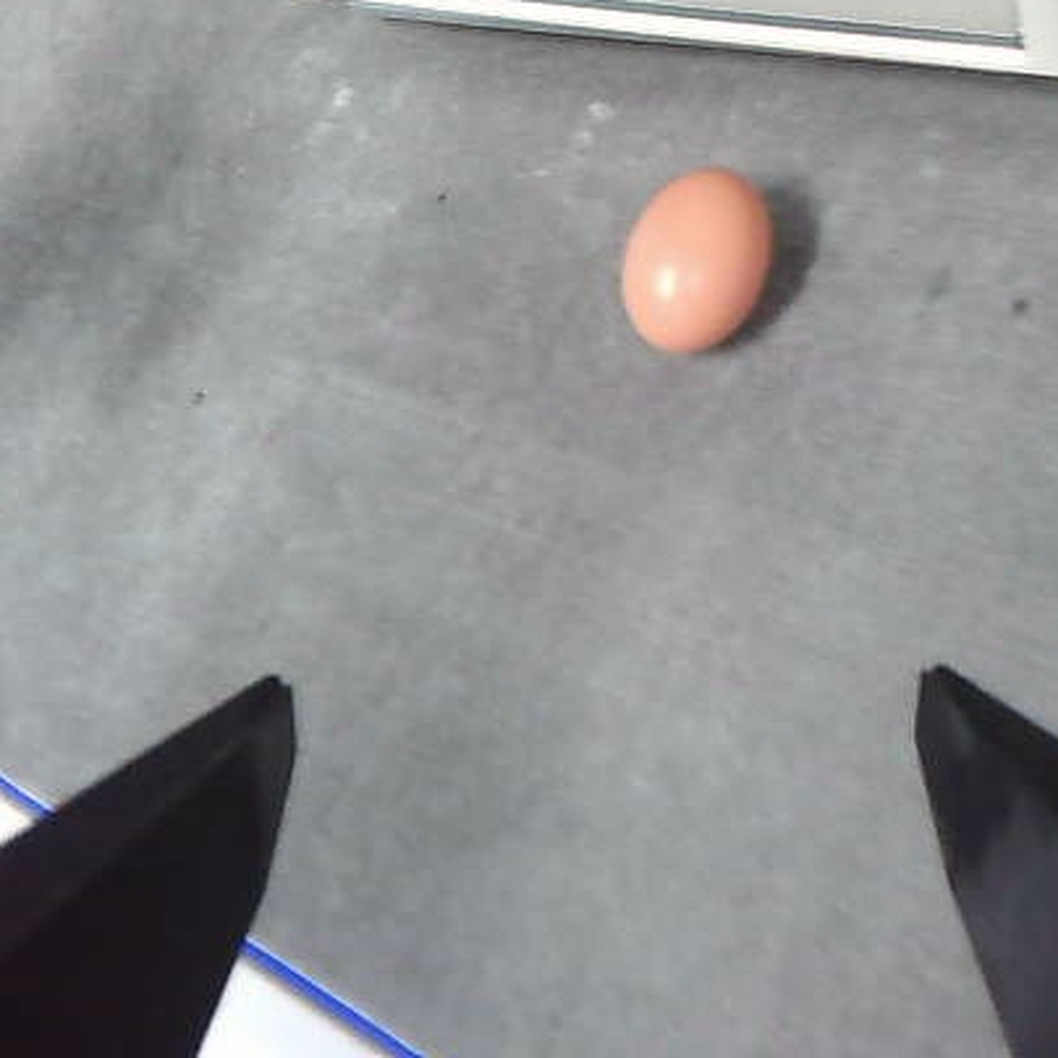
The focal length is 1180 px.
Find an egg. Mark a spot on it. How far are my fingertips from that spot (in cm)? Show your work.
Where the fingertips would meet: at (614, 709), depth: about 12.3 cm
Egg: at (697, 252), depth: about 34.4 cm
Forward = object depth - fingertip depth = 34.4 - 12.3 = 22.1 cm
Right of the fingertips: about 2.6 cm
Down from the fingertips: about -8.0 cm
Total distance = sqrt(forward^2 + right^2 + down^2) = sqrt(22.1^2 + 2.6^2 + (-8.0)^2) = 23.6 cm
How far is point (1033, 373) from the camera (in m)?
0.33
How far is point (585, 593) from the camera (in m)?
0.36
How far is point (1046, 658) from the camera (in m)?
0.30
